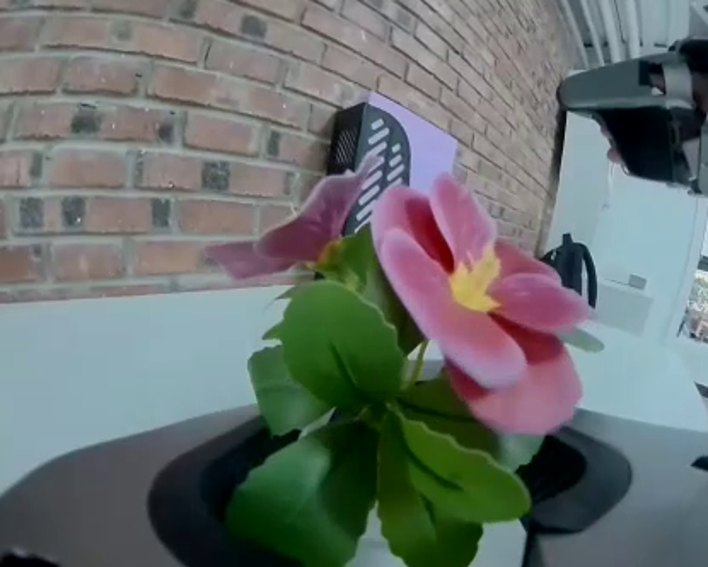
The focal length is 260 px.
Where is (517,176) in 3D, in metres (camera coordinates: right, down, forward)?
(0.661, -0.446, 0.870)

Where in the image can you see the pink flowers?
(461,294)

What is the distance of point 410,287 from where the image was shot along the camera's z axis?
7.8 cm

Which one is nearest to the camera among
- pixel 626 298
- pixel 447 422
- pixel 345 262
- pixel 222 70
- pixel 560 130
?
pixel 447 422

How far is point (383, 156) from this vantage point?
15.43 inches

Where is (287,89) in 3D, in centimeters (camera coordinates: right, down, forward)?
(-11.8, -30.4, 35.4)

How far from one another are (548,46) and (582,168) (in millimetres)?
694

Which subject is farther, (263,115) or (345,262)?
(263,115)

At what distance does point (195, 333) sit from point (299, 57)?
43.1cm

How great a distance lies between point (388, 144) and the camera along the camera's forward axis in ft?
1.27

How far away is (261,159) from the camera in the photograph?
37.5 cm

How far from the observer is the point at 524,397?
62 mm

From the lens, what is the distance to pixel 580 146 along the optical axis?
930mm

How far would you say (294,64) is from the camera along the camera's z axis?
342 millimetres

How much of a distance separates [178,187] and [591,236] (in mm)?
1592

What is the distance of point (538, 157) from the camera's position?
96.1 centimetres

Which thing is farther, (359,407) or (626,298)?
(626,298)

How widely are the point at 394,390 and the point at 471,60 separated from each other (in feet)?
2.87
